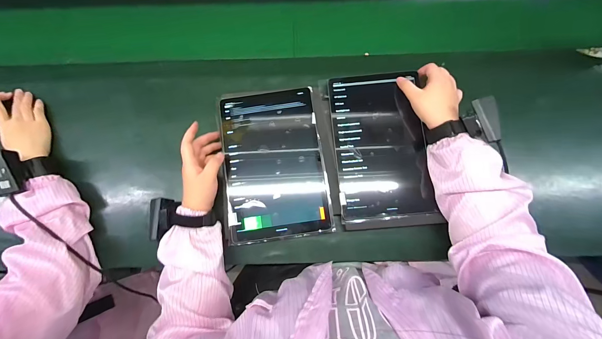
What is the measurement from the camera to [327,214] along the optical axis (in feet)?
1.448

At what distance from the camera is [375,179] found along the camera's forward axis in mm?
446

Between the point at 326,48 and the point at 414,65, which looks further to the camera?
the point at 326,48

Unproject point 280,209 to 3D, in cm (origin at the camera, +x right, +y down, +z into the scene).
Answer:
(-3.4, 6.7, 44.4)

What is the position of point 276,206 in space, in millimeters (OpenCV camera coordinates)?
(-42, 62, 445)

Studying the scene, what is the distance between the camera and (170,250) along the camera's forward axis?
16.08 inches

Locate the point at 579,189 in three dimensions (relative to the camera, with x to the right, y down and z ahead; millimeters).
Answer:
(510, 36, 484)

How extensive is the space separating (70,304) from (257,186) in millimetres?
334

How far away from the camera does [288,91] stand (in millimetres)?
484

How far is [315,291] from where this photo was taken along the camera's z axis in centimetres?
33.6

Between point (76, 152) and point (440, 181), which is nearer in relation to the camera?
point (440, 181)

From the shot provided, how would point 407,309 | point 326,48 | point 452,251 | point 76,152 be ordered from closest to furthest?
point 407,309
point 452,251
point 76,152
point 326,48

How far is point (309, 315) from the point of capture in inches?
11.58

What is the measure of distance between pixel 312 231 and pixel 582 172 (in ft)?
1.677

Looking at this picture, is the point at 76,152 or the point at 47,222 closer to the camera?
the point at 47,222

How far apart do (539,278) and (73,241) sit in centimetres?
66.8

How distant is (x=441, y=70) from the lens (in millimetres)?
458

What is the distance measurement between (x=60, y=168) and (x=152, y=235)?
0.234 meters

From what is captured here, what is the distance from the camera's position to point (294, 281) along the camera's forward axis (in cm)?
39.4

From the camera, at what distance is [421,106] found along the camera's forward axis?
43.8 centimetres

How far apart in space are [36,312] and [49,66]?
470mm

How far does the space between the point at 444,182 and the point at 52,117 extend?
0.714 m

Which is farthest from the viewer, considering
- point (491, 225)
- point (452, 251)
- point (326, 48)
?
point (326, 48)
